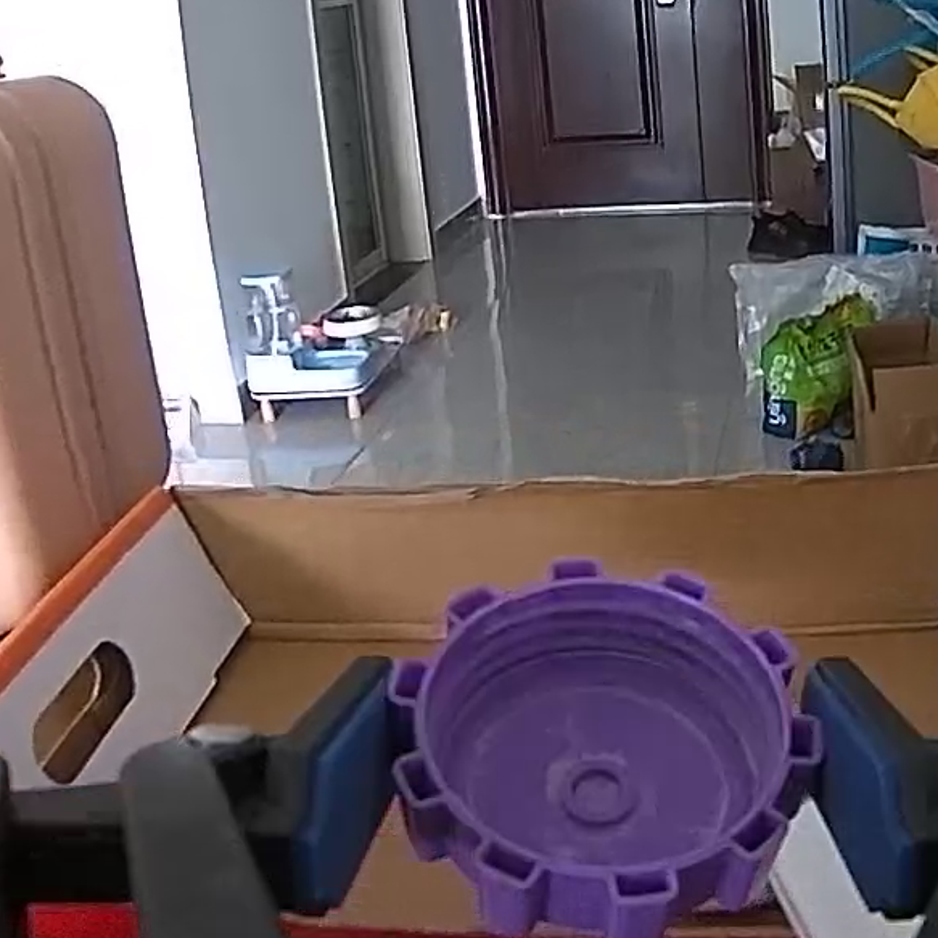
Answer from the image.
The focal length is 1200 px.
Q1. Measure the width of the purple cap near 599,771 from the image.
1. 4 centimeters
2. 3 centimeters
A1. 1. 4 centimeters

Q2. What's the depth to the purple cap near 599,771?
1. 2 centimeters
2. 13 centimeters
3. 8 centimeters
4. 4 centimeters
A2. 2. 13 centimeters

